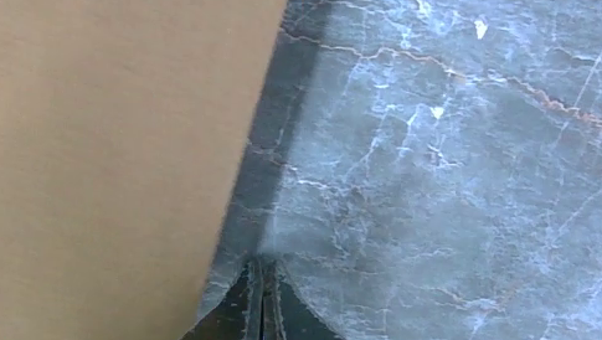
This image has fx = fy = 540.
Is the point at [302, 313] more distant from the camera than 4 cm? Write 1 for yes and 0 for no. 1
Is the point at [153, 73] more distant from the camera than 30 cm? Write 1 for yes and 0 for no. 0
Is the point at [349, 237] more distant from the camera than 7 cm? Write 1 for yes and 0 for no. 1
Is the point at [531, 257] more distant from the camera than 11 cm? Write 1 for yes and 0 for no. 1
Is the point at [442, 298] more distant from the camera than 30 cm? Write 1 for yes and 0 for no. 0
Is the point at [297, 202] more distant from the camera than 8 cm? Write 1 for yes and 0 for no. 1
